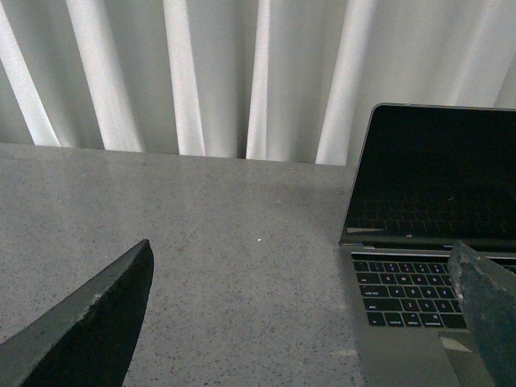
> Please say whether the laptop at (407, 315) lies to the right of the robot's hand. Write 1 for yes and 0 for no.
1
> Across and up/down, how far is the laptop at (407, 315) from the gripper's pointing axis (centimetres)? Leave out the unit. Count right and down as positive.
(14, 25)
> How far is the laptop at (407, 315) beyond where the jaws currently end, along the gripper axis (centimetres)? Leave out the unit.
18
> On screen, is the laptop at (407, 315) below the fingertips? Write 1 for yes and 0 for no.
1
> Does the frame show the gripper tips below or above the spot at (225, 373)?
above
